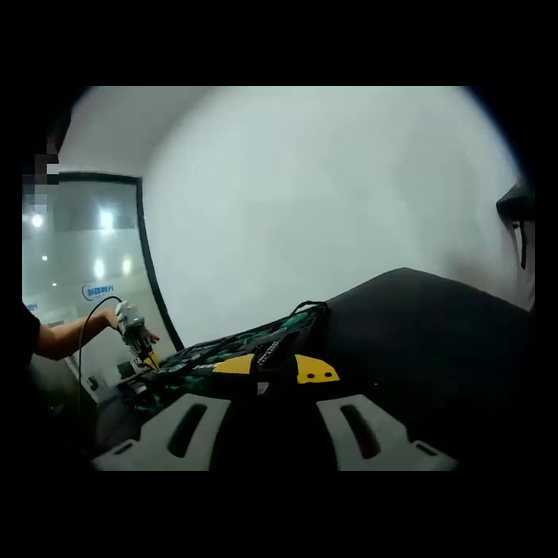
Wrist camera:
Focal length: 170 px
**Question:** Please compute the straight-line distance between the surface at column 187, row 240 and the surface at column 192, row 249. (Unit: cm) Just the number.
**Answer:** 6.1

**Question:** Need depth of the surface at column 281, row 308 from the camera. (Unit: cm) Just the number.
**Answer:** 62.5

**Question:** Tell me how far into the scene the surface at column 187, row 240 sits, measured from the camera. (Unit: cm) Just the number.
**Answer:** 77.8

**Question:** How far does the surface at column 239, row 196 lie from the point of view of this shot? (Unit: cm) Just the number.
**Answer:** 62.4

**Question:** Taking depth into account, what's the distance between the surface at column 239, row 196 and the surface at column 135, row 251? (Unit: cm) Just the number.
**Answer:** 92.2

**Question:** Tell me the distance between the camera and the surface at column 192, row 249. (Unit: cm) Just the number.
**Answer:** 77.0

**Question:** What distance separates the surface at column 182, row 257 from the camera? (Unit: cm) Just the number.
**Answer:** 80.8

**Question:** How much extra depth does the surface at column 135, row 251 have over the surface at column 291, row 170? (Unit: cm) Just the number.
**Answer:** 36.8

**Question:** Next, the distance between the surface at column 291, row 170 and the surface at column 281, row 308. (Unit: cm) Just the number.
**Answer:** 51.6

